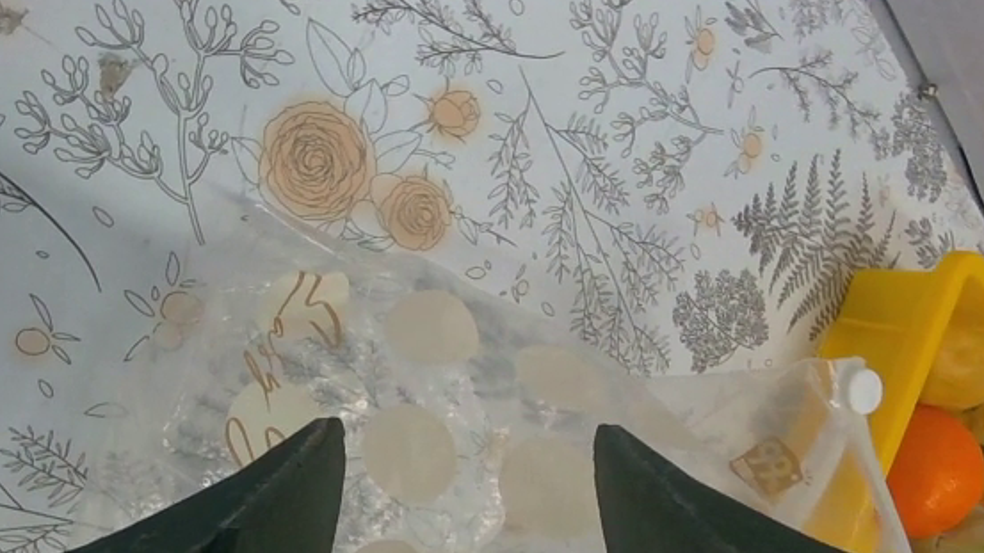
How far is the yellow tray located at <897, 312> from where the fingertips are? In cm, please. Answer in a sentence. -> It measures 31.8 cm.
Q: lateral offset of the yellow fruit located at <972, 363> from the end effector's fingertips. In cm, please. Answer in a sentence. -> I'd say 27.2 cm right.
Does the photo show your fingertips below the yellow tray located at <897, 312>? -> Yes.
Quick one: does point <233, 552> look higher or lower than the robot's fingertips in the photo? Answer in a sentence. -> In the photo, point <233, 552> appears lower than the robot's fingertips.
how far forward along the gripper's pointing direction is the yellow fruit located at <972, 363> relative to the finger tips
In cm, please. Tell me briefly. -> 15.6 cm.
